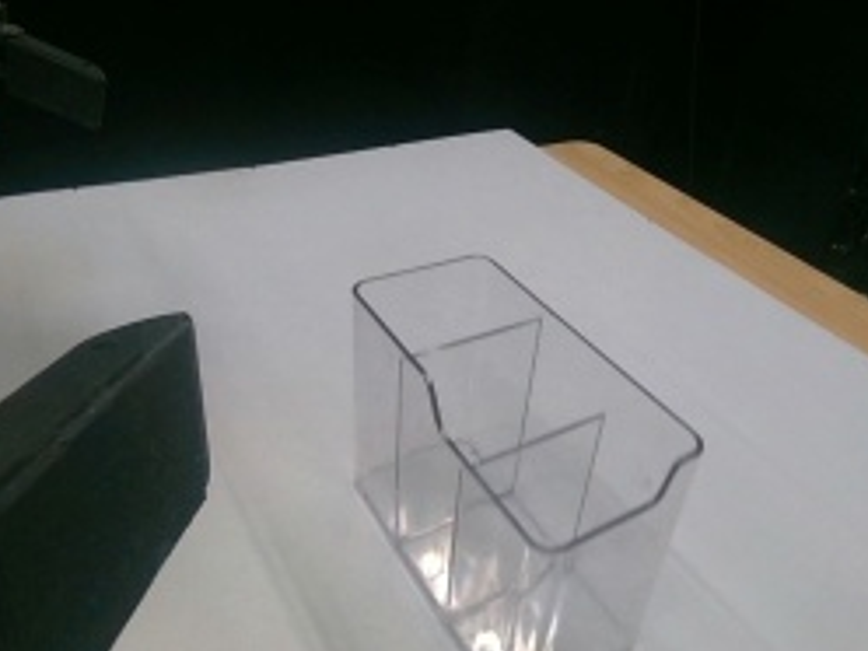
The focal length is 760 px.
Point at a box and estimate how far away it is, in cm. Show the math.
Position in the image: (526, 460)
Opposite edges: (402, 272), (635, 630)
Size in the image = √((635 − 402)² + (630 − 272)²) = 427 px
Physical size ≈ 15.4 cm
Distance from the camera = focal length × physical size / size in the image = 760 × 15.4 / 427 = 27.4 cm
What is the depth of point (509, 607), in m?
0.232
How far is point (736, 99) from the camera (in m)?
1.765
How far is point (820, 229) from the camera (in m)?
1.851
